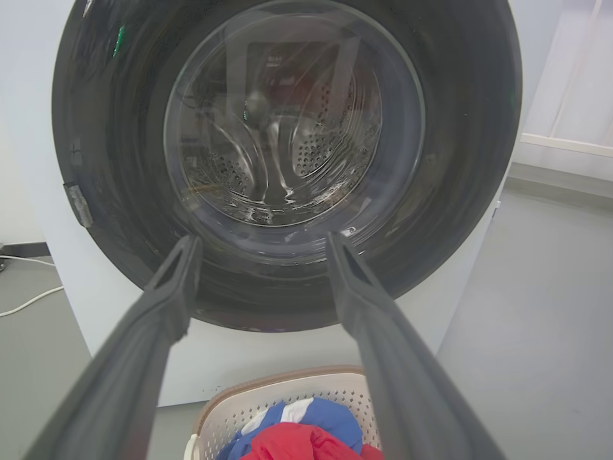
(1) Now find how far pixel (287, 211) is from pixel (11, 45). Measure in mm. A rough figure will do.
Solution: 348 millimeters.
(2) From this vantage point, how far off is pixel (11, 45) in mm? A rough figure will do.
Solution: 246 millimeters.
(3) Let me check the distance from pixel (11, 424) to pixel (472, 41). Measure in mm. A rough figure will do.
Solution: 916 millimeters.
(4) Taking depth into account, what's the distance between pixel (561, 345) and pixel (456, 18) in mm? A rough figure will do.
Solution: 812 millimeters.
(5) Say whether pixel (324, 405) is located less than 200 millimeters from the camera that shot this. Reply YES or NO.
Solution: NO.
(6) How far into the scene is pixel (287, 211), counting from the camera in mm? A rough figure will do.
Solution: 457 millimeters.
(7) Less than 150 millimeters between the lens and pixel (472, 41)? Reply YES or NO.
Solution: NO.
(8) Looking at this photo, what's the depth of pixel (456, 18) in mm? A rough figure will do.
Solution: 302 millimeters.
